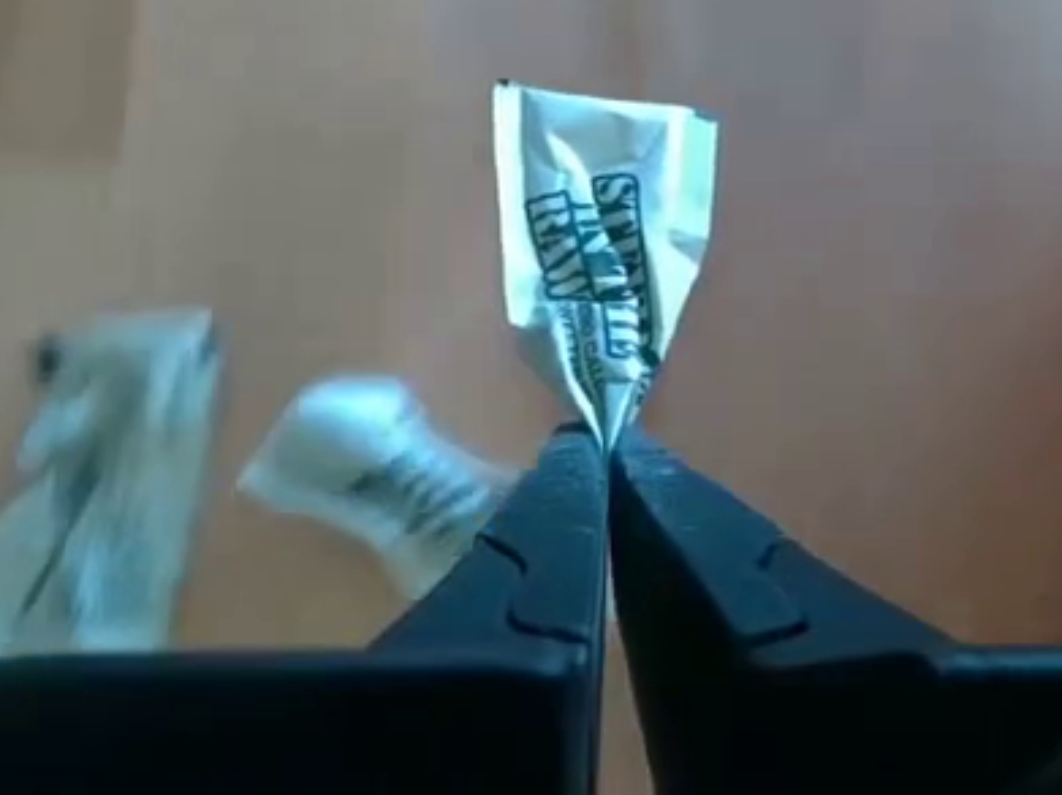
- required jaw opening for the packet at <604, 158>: 3cm
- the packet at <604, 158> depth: 12cm
